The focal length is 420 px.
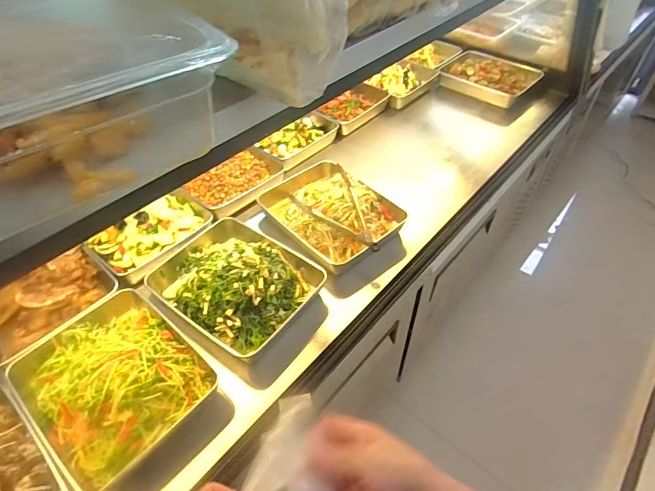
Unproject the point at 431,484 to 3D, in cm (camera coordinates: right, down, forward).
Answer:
(9.0, 20.6, 36.0)

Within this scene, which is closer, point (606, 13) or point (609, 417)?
point (606, 13)

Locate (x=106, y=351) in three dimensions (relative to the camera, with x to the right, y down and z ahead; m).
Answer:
(-0.370, 0.178, 0.704)

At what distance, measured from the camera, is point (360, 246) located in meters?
0.903

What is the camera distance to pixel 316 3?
386mm

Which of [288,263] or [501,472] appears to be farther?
[501,472]

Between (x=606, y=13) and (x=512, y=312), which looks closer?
(x=606, y=13)

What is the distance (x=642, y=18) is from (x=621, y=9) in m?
0.854

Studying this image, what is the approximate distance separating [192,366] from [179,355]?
0.031m

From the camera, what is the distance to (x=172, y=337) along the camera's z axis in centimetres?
75.2

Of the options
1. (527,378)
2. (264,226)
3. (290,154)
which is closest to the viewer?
(264,226)

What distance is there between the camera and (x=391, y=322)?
885mm

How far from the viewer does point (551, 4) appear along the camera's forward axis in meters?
1.795

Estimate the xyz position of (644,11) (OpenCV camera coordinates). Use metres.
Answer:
(1.414, -1.043, 1.841)

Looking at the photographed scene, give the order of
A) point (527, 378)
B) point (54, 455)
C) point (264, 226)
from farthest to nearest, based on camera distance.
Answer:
point (527, 378), point (264, 226), point (54, 455)

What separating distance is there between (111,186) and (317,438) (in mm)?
292

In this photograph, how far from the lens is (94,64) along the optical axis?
40.5 centimetres

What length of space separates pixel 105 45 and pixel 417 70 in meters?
1.218

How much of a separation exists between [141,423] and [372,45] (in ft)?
2.139

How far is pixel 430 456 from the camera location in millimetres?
1337

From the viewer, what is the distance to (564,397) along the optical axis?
143.7 cm

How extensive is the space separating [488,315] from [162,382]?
1.238 meters

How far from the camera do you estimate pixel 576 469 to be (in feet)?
4.103
